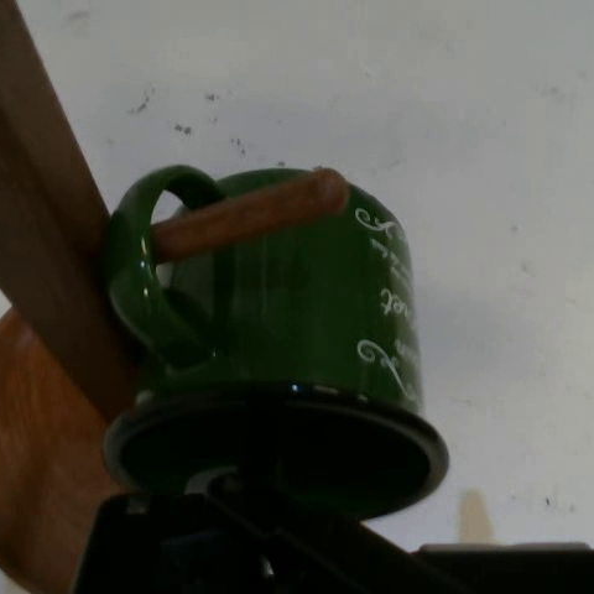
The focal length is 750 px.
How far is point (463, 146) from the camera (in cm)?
37.3
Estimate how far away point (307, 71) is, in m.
0.40
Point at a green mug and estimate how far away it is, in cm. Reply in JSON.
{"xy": [281, 365], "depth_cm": 17.6}
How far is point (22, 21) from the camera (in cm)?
13.0
